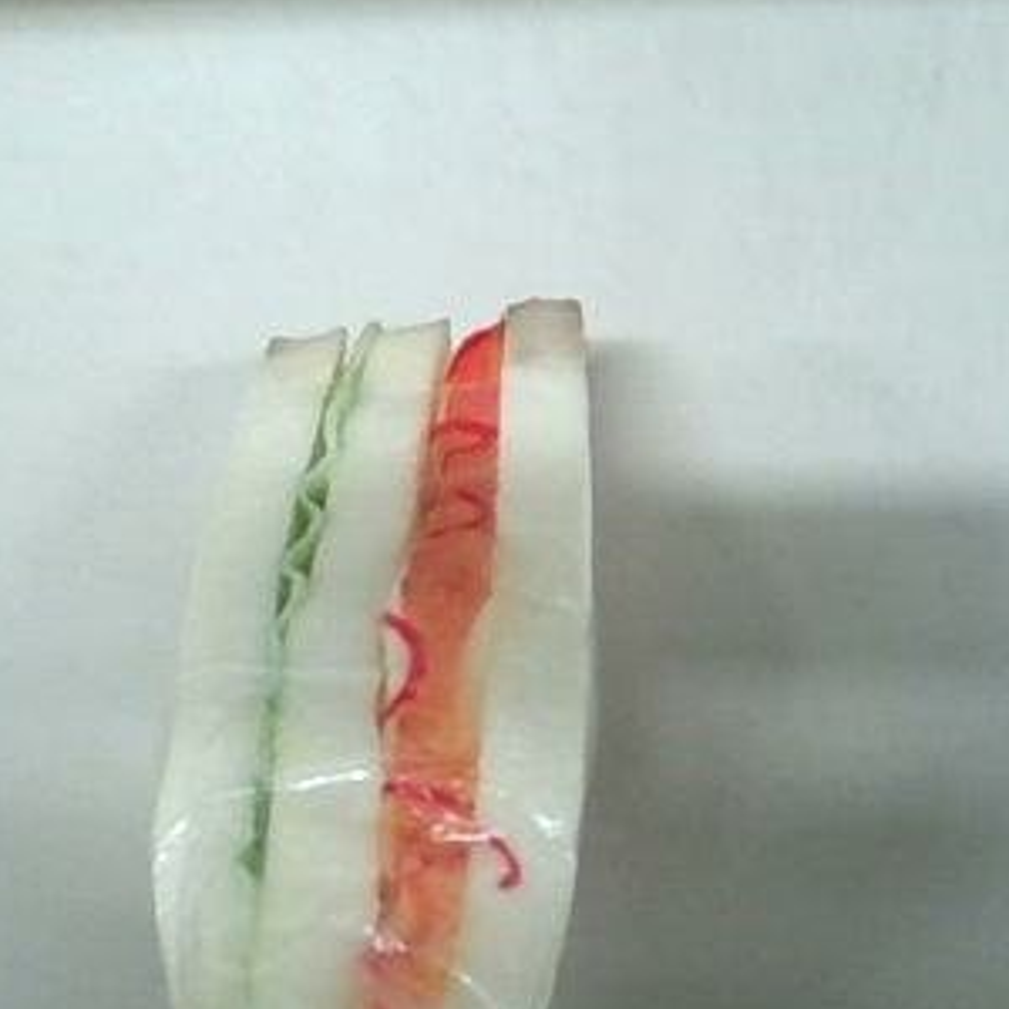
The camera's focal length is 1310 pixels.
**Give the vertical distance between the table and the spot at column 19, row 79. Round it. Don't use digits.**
zero centimetres

